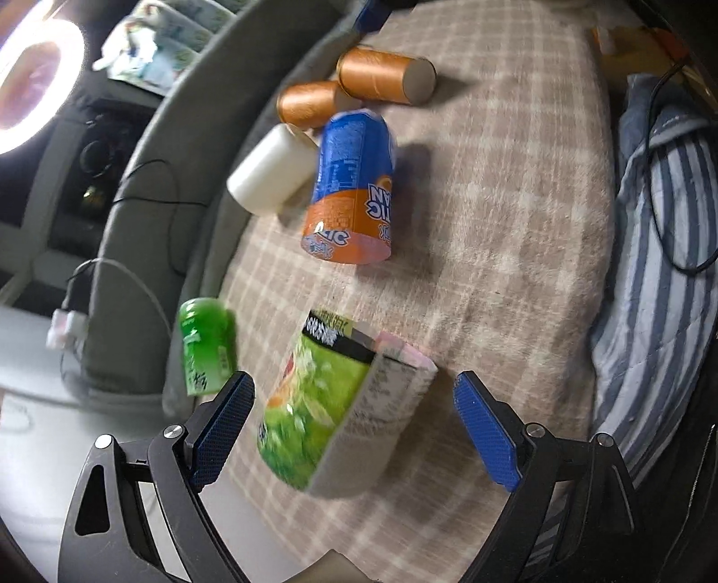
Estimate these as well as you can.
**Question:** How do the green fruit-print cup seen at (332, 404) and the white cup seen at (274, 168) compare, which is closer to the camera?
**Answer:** the green fruit-print cup

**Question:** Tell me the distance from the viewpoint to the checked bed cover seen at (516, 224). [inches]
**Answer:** 6.1in

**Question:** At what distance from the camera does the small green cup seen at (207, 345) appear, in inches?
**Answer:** 11.3in

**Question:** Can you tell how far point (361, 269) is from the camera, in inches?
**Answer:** 8.9in

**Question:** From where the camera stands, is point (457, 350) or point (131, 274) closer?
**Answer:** point (457, 350)

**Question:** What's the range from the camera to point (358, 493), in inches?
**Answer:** 5.5in

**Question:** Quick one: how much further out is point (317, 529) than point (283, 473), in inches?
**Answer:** 2.7in

